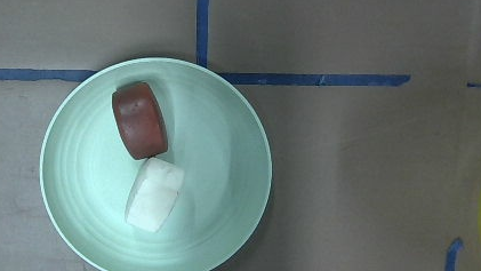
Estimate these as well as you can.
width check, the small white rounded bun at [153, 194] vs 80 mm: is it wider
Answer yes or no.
No.
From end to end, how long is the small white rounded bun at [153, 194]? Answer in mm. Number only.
60
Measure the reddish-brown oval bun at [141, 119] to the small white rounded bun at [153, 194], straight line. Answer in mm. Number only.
62
